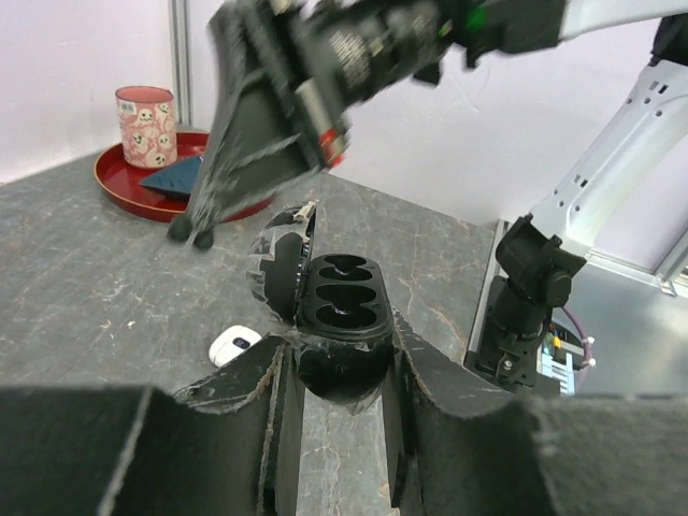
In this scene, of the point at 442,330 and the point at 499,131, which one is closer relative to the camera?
the point at 442,330

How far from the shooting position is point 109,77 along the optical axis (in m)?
0.76

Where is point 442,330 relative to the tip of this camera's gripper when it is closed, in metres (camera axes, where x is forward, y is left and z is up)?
(0.387, -0.119, -0.072)

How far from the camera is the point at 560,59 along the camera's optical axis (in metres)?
0.65

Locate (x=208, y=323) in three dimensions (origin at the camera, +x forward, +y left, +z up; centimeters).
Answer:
(47.7, 16.2, -7.2)

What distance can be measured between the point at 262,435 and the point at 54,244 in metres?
0.60

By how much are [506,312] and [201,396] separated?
50.0cm

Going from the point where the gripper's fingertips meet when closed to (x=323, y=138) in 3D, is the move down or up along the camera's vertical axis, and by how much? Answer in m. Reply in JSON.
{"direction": "up", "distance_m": 0.087}

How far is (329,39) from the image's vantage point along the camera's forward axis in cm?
22.9

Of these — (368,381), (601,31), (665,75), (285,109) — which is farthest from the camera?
(601,31)

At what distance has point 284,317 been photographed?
0.12m

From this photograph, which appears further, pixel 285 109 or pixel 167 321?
pixel 167 321

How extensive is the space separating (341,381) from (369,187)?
2.581 feet

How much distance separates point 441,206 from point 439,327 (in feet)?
1.17

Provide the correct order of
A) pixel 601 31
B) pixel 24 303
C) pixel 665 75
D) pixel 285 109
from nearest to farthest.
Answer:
1. pixel 285 109
2. pixel 665 75
3. pixel 24 303
4. pixel 601 31

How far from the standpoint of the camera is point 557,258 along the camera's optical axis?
45.7 cm

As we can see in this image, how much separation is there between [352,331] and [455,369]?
2.5 centimetres

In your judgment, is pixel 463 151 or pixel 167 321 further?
pixel 463 151

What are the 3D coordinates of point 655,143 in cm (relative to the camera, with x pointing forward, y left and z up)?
(39.8, -29.2, 11.1)

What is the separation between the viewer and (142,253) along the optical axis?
554 millimetres

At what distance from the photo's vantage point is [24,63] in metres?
0.62

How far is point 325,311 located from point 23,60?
766 mm

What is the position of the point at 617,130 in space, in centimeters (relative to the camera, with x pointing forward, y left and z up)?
(41.5, -26.6, 12.9)

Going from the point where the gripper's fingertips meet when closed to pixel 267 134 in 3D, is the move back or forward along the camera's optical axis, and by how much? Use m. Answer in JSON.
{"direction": "forward", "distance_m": 0.092}

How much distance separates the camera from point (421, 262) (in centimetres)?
65.1

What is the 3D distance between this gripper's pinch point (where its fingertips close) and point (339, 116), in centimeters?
13.4

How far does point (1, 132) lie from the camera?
630 mm
